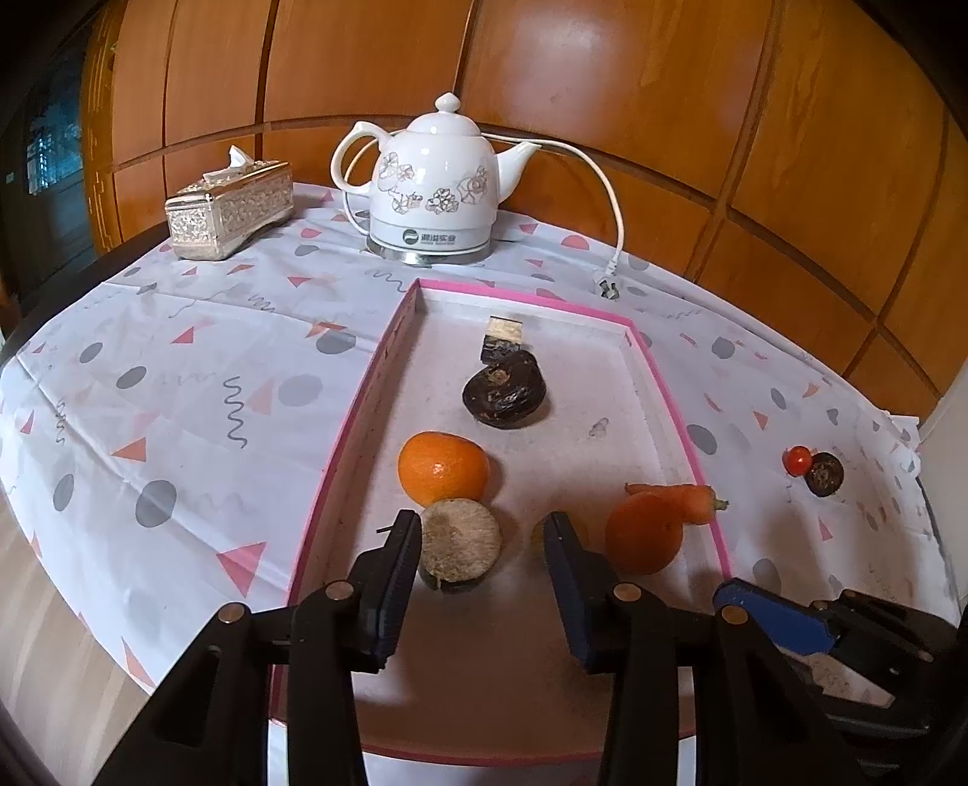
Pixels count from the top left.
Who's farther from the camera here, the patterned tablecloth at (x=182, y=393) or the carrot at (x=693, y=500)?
The patterned tablecloth is further away.
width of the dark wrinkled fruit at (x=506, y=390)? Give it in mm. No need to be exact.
Best guess: 46 millimetres.
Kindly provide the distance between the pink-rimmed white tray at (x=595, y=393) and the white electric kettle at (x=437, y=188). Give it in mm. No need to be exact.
Best guess: 250 millimetres.
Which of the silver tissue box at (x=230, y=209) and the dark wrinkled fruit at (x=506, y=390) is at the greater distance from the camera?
The silver tissue box is further.
